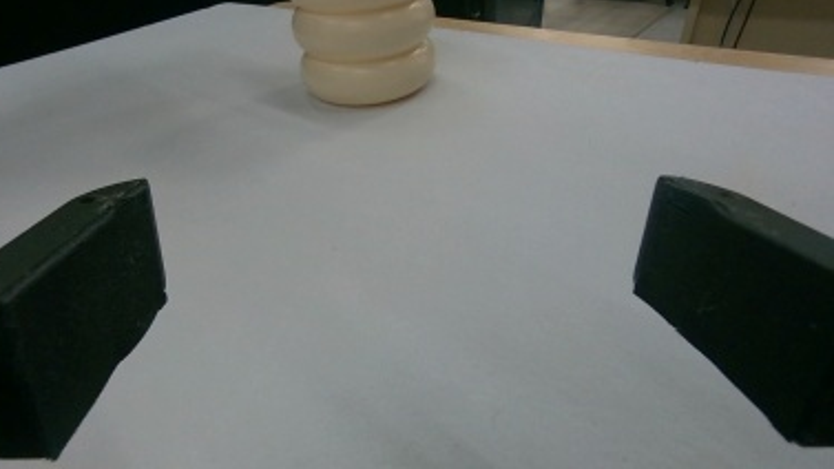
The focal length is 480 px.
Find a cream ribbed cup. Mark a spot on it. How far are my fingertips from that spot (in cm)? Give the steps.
Where the fingertips would meet: pixel (402, 231), depth ≈ 11.2 cm
Cream ribbed cup: pixel (363, 14), depth ≈ 31.0 cm
Ahead = object depth - fingertip depth = 31.0 - 11.2 = 19.8 cm
Right of the fingertips ≈ -0.9 cm
Down from the fingertips ≈ -12.8 cm
Distance = √(ahead² + right² + down²) = √(19.8² + (-0.9)² + (-12.8)²) = 23.6 cm
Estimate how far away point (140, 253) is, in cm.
8.3
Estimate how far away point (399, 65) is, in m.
0.33
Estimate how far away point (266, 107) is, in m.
0.36
